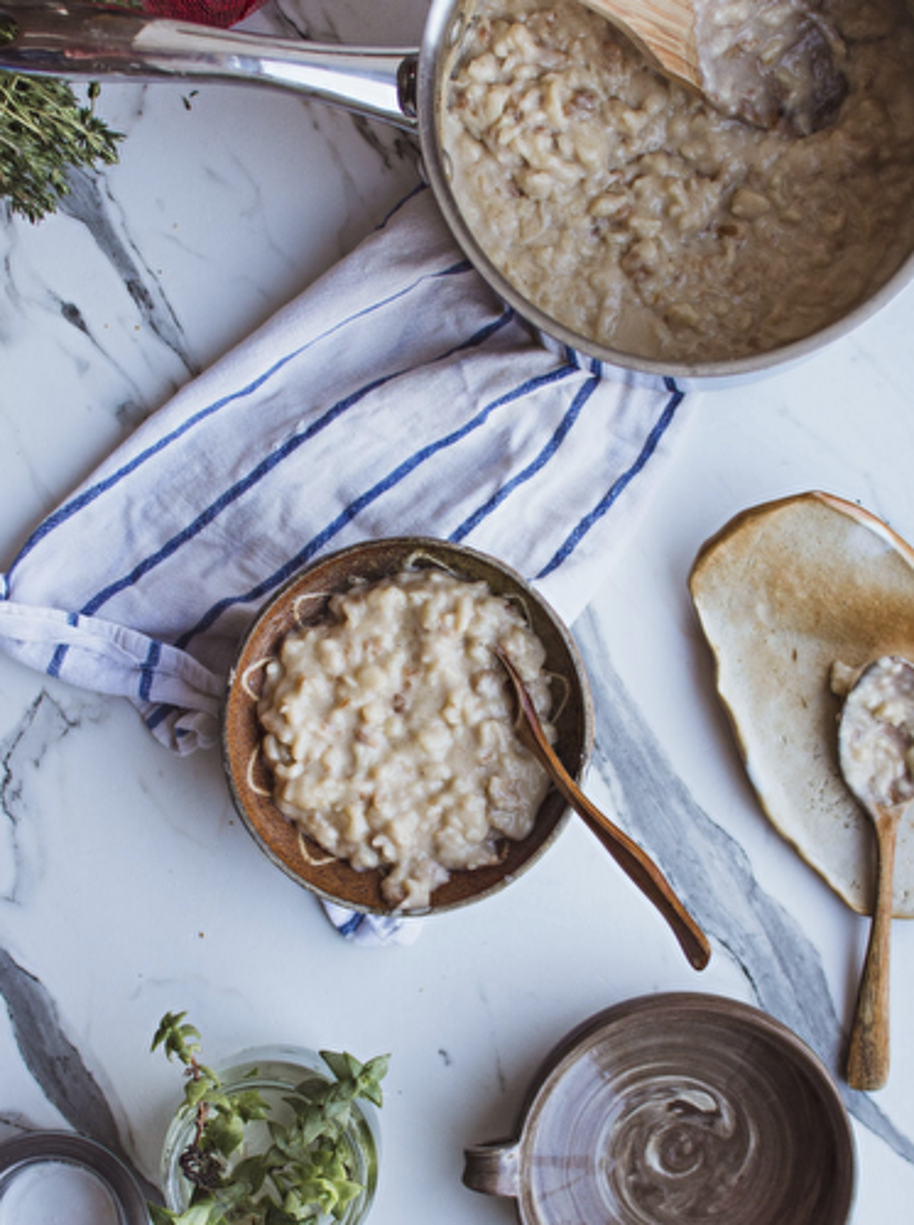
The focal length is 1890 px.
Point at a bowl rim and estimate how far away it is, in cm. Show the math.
Position in the image: (569, 765)
Edges: (393, 917), (427, 540)
Size in pixels = √((427 - 393)² + (917 - 540)²) = 379 px
True size ≈ 14.5 cm
Distance from the camera = focal length × true size / size in pixels = 1890 × 14.5 / 379 = 72.3 cm
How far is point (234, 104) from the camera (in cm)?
78.4
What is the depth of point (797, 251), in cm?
72.1
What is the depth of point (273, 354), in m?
0.762
